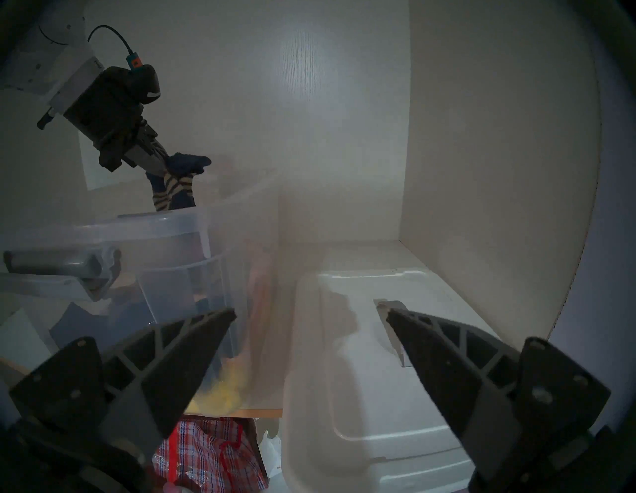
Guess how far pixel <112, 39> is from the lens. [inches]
19.0
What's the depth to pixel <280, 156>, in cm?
64.2
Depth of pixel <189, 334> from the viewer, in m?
0.077
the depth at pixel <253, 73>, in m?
0.563
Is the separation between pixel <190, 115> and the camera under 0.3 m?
no
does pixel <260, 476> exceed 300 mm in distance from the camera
yes
